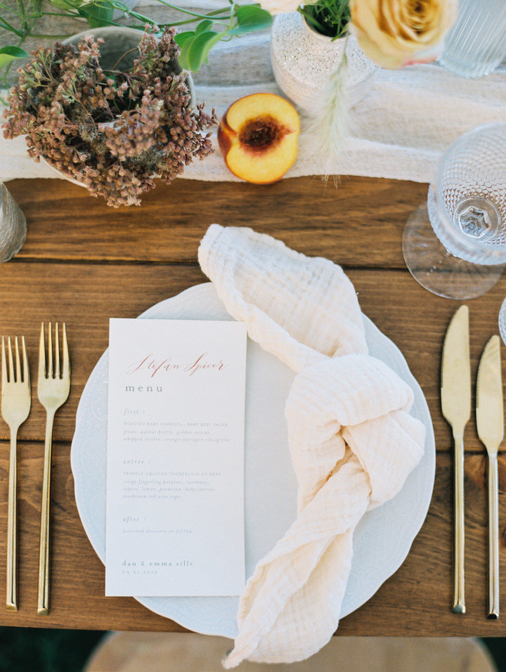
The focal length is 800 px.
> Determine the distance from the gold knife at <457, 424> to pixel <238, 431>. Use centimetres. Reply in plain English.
Measured point to point, the gold knife at <457, 424> and pixel <238, 431> are 17 cm apart.
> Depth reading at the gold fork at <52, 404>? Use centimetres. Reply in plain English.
By my estimate, the gold fork at <52, 404> is 60 cm from the camera.
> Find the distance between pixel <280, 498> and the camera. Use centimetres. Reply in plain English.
From the viewpoint of this photo, pixel <280, 498> is 58 cm away.
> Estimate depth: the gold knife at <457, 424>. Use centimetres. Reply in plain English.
The z-distance from the camera to the gold knife at <457, 424> is 60 cm.
